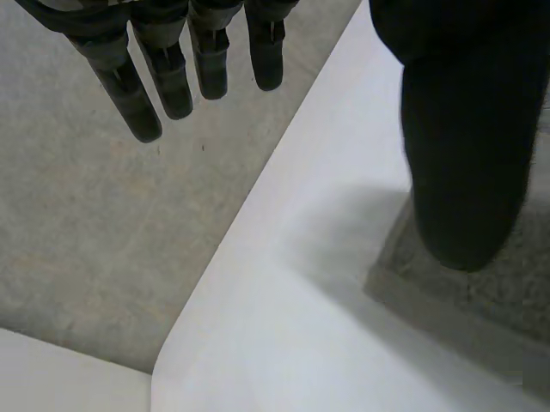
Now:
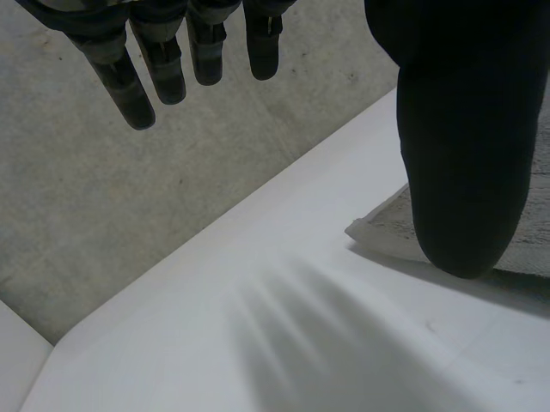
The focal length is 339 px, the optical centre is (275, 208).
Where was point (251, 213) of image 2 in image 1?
[303, 144]
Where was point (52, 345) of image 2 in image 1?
[149, 373]
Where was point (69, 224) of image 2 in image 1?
[104, 244]
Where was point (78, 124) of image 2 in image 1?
[59, 126]
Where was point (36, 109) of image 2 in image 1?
[3, 127]
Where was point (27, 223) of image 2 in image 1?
[61, 260]
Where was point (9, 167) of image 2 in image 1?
[10, 207]
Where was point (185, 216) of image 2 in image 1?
[224, 184]
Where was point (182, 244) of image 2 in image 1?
[235, 216]
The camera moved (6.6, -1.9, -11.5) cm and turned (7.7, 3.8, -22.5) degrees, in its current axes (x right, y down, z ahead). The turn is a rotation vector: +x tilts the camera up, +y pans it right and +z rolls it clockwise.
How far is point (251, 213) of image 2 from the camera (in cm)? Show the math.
In image 1: (303, 144)
Lens distortion: small
Corrected for the turn = (303, 144) rotated by (-7.7, -3.8, 22.5) degrees = (294, 200)
Shift in x = 294 - 251 = 43 px
Pixels from centre = 294 - 275 = 19 px
Depth = (focal length * move right - pixels from centre * move ahead) / shift = (339 * 6.6 - 19 * (-11.5)) / 43 = (2237.4 - (-218.5)) / 43 = 2455.9 / 43 = 57.1 cm
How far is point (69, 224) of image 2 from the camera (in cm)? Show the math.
In image 1: (104, 244)
Lens distortion: small
Corrected for the turn = (104, 244) rotated by (-7.7, -3.8, 22.5) degrees = (64, 215)
Shift in y = 215 - 224 = -9 px, too small to triangulate
Estimated depth: about 59.0 cm
